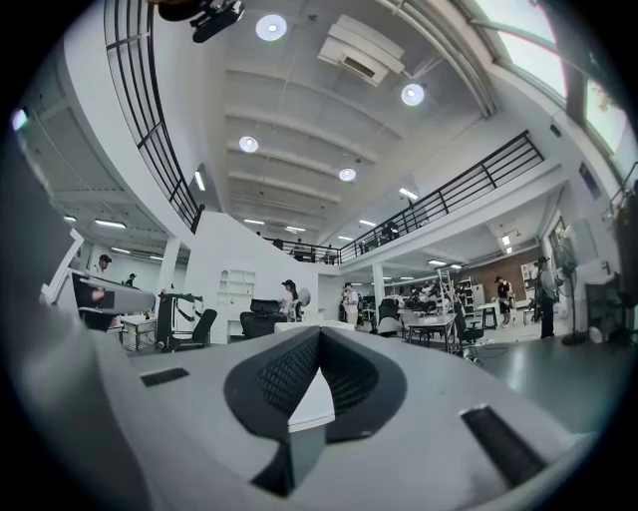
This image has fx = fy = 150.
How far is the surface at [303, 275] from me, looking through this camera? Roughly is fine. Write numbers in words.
five hundred three centimetres

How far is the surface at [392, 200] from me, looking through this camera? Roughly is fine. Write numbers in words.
six hundred sixty-one centimetres

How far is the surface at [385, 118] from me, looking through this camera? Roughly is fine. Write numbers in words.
three hundred fifty-nine centimetres

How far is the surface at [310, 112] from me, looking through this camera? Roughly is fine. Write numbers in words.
three hundred seventy-five centimetres

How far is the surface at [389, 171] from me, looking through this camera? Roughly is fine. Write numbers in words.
five hundred four centimetres

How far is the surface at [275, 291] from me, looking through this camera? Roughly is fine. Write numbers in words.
four hundred forty-four centimetres

